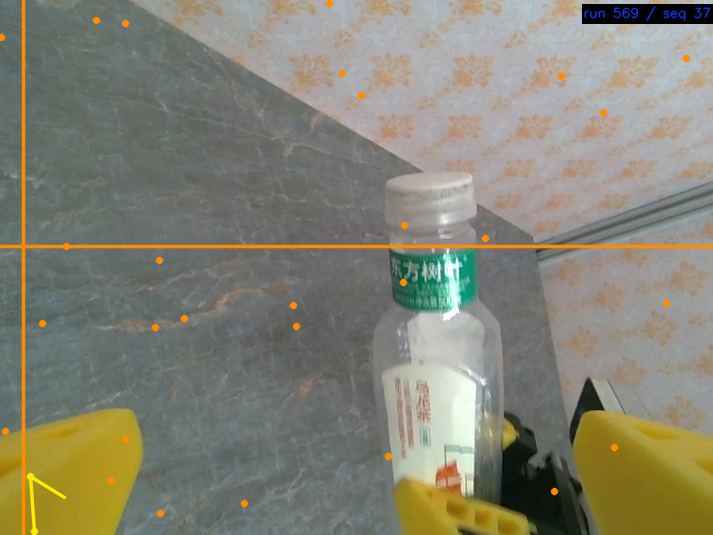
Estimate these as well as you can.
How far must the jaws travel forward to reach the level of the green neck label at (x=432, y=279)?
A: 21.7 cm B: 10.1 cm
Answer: B
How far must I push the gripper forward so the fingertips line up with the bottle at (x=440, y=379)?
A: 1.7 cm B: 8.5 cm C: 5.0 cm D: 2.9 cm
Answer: B
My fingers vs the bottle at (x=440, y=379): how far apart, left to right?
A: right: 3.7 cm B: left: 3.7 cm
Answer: A
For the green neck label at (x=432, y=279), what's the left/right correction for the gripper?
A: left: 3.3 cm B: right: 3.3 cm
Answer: B
